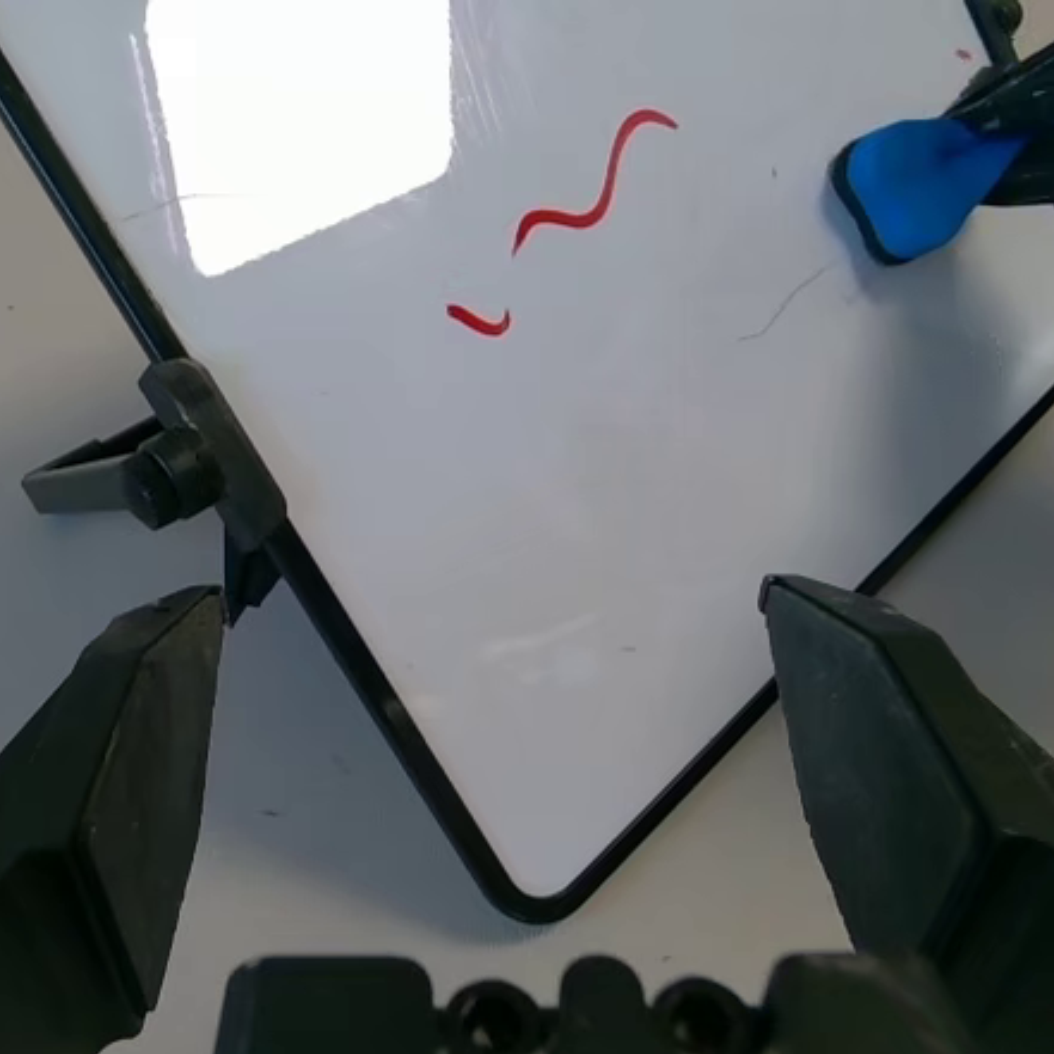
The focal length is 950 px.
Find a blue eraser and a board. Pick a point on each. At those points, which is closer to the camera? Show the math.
Blue eraser: pixel (911, 180), depth ≈ 12.5 cm
Board: pixel (512, 268), depth ≈ 10.0 cm
Compare the depths: 10.0 < 12.5
Closer: board
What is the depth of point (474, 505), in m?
0.095
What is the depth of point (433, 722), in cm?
9.1
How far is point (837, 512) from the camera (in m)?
0.123
